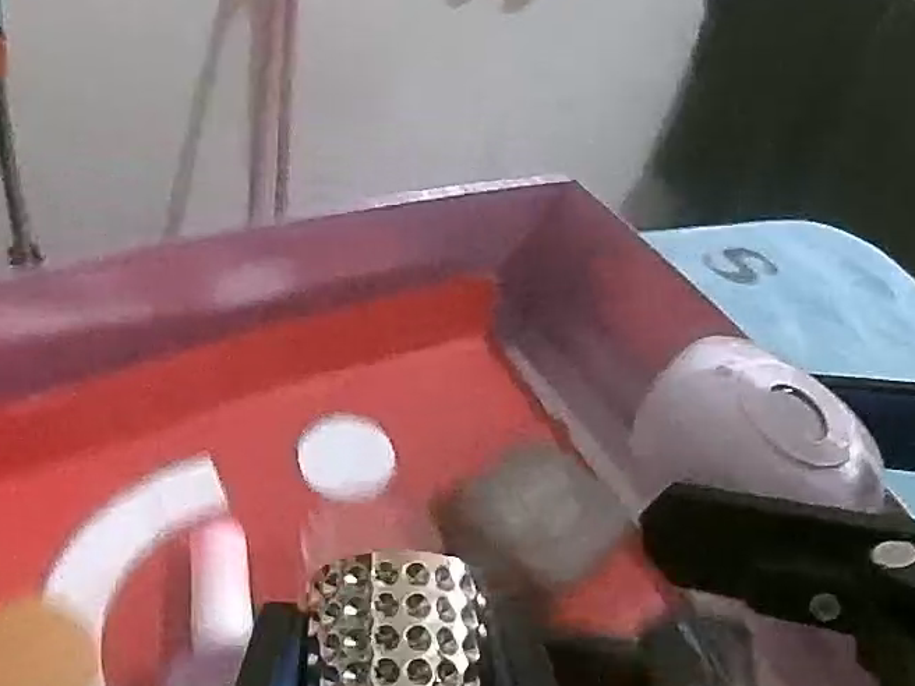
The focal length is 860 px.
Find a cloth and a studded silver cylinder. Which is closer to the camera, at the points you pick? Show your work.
Cloth: pixel (873, 103), depth ≈ 105.4 cm
Studded silver cylinder: pixel (394, 644), depth ≈ 10.6 cm
Compare the depths: 10.6 < 105.4
Closer to the camera: studded silver cylinder
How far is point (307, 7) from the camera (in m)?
1.089
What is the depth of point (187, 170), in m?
1.209
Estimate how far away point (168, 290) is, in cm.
26.5
